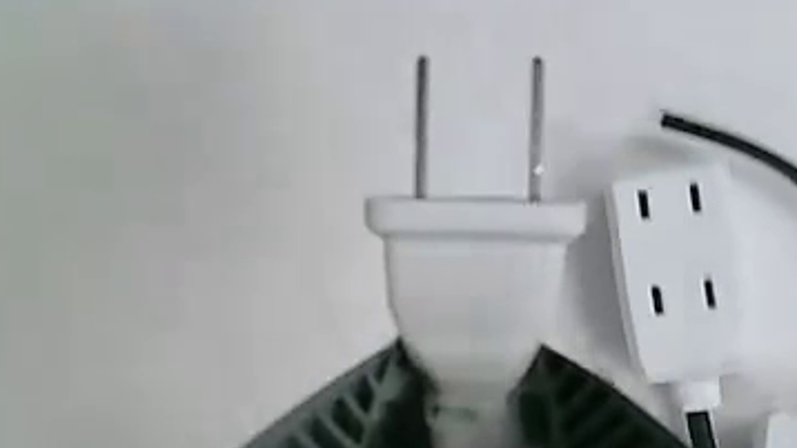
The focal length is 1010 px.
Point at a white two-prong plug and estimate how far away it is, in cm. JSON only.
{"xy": [470, 255], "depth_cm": 12.0}
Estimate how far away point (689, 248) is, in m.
0.249
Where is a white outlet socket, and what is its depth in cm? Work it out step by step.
Location: (673, 259)
Endpoints: (666, 171), (679, 387)
Apparent size = sqrt((679 - 666)**2 + (387 - 171)**2) = 216 px
Real size ~ 5.3 cm
Distance = focal length * real size / apparent size = 1010 * 5.3 / 216 = 24.8 cm
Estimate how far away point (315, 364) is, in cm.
26.6
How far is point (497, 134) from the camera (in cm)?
26.7
